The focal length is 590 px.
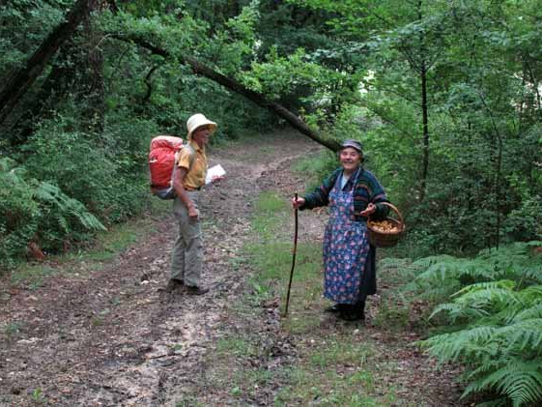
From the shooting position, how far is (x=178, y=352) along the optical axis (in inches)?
238

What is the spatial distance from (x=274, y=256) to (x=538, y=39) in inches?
199

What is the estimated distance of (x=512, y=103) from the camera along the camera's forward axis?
26.2 feet

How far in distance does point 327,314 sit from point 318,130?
19.4 ft

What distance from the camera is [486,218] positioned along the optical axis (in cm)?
778

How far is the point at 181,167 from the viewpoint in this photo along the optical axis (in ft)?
25.0

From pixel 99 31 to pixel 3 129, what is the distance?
2757 millimetres

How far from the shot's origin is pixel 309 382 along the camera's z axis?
5293 mm

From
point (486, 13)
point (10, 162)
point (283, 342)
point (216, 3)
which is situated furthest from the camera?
point (216, 3)

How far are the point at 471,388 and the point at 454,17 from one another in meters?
5.20

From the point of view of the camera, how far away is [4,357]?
5.76 metres

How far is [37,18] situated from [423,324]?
8.70m

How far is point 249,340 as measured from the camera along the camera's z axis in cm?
635

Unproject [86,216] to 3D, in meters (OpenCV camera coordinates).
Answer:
(-3.14, 0.21, 10.08)

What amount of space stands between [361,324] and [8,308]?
4.22 meters

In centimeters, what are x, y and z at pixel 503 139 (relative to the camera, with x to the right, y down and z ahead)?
(303, -83, 771)

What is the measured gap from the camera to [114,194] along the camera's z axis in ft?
40.2

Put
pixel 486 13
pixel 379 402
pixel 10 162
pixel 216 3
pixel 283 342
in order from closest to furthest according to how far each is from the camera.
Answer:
pixel 379 402
pixel 283 342
pixel 486 13
pixel 10 162
pixel 216 3

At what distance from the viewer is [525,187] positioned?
23.7 ft

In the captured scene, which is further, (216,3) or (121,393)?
(216,3)

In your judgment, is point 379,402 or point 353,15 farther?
point 353,15

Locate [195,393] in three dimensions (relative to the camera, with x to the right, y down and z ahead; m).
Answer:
(-0.65, 1.64, 5.10)
